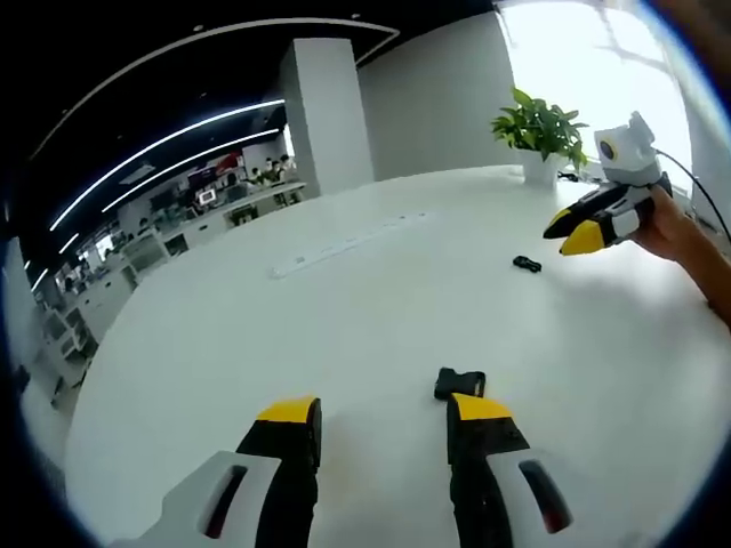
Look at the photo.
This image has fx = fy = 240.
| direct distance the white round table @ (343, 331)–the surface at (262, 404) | 9 centimeters. |
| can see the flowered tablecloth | No. |
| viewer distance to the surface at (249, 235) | 54 centimeters. |
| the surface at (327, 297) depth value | 24 centimeters. |
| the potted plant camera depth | 52 centimeters. |
